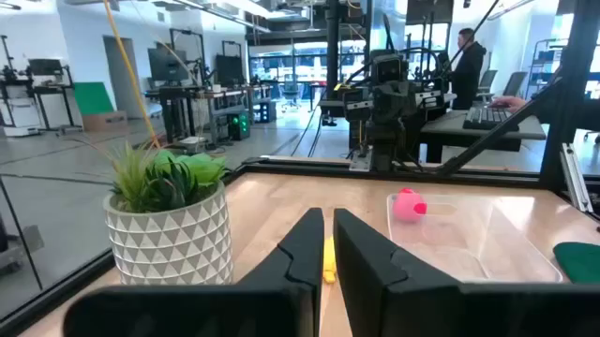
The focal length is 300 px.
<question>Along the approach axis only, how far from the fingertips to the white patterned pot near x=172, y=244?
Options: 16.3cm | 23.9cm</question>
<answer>16.3cm</answer>
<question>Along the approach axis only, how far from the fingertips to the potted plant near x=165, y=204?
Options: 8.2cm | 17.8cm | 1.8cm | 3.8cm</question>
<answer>17.8cm</answer>
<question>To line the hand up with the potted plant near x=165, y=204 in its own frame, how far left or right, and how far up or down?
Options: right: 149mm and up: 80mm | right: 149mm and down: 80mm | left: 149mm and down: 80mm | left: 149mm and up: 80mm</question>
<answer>left: 149mm and down: 80mm</answer>
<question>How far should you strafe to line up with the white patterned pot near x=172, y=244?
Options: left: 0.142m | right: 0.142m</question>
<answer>left: 0.142m</answer>
